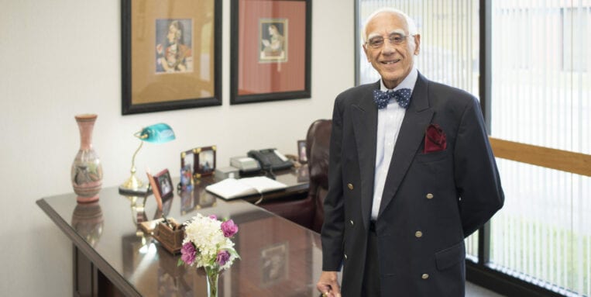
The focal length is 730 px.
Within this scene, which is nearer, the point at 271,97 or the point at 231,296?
the point at 231,296

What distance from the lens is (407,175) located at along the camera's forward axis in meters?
2.19

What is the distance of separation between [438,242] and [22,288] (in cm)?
280

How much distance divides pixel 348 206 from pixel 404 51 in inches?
20.7

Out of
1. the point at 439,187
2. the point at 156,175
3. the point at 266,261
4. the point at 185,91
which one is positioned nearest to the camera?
the point at 439,187

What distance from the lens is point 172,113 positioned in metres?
4.48

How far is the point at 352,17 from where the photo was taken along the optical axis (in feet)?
17.3

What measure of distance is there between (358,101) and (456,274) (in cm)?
63

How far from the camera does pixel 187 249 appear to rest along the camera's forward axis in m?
2.30

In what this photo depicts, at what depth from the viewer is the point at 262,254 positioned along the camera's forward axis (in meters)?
2.99

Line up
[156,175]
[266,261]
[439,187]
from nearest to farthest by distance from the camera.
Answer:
[439,187], [266,261], [156,175]

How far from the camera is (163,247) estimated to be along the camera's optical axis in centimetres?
309

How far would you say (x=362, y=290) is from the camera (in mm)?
2299

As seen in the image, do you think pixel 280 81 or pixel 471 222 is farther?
pixel 280 81

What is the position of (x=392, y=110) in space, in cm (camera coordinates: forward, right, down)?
(229, 30, -12)

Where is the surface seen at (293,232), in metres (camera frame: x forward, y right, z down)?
(3.29, -0.01, 0.38)

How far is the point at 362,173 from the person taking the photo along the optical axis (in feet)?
7.43

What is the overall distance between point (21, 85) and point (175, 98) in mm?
911

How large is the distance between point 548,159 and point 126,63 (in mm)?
2431

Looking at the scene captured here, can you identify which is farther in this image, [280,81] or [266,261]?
[280,81]

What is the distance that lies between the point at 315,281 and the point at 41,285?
7.17 ft

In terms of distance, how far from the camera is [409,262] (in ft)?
7.29

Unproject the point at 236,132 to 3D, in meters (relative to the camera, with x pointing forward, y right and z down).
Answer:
(4.79, -0.39, -0.10)
